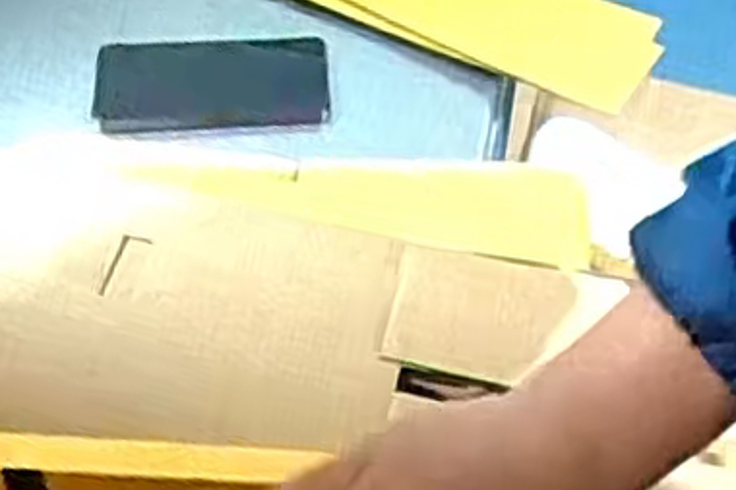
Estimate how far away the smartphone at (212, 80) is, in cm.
82.1
